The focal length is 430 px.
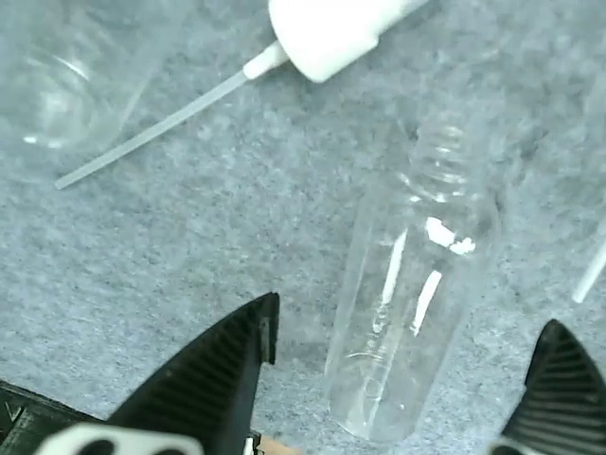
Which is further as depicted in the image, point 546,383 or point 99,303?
point 99,303

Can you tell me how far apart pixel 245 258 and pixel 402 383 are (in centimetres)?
9.7

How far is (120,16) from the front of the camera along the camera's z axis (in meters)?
0.118

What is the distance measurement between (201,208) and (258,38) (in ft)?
0.198

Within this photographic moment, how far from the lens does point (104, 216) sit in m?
0.154

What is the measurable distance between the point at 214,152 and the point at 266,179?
1.9 centimetres

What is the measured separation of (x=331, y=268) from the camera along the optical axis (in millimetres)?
162

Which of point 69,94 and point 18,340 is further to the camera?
point 18,340

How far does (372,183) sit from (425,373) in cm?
10.1

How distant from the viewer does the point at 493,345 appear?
180 mm

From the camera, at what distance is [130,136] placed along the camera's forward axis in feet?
0.448

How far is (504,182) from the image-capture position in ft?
0.451

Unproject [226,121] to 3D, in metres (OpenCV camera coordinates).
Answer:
(-0.027, -0.033, 0.132)

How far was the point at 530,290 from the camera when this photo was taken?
16.2cm

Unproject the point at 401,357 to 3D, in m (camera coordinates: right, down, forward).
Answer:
(0.039, 0.057, 0.188)

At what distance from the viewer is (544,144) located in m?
0.130

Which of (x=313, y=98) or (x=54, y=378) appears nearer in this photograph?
(x=313, y=98)

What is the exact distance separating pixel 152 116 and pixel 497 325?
0.493ft

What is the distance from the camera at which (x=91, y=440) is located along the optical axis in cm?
7.0

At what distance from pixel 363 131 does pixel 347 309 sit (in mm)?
76

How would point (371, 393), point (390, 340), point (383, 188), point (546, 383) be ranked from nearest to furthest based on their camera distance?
point (546, 383) < point (383, 188) < point (390, 340) < point (371, 393)

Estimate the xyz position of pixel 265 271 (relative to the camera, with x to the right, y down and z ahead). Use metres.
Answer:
(-0.019, 0.017, 0.164)

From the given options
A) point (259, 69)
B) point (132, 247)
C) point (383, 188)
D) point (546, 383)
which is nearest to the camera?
point (546, 383)
